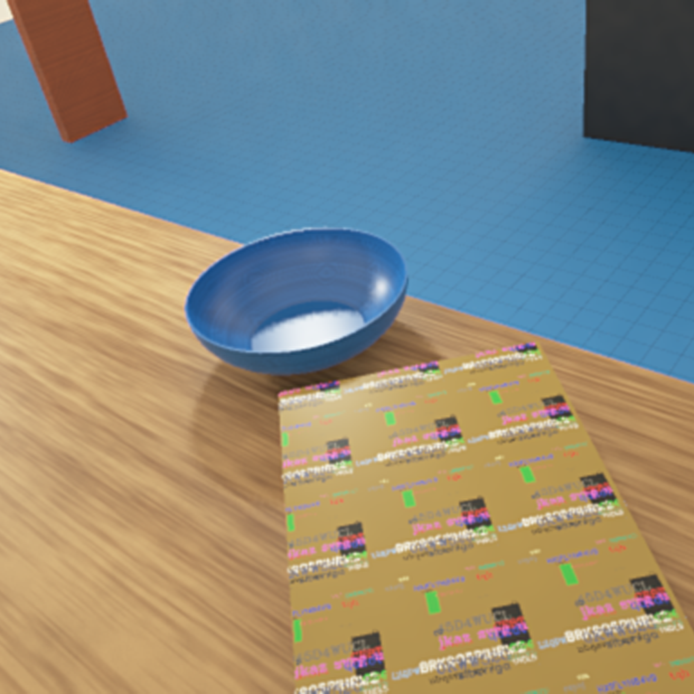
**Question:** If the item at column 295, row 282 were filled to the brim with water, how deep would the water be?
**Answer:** 4.2 cm

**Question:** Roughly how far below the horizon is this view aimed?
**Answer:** 36°

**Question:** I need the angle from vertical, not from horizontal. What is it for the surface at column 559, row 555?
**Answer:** 90°

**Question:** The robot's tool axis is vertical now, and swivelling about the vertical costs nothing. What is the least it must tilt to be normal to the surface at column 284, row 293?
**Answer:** 33°

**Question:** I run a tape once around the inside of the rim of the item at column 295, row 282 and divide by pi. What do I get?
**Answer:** 14.8 cm

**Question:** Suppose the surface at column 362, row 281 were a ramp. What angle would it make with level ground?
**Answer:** 39°

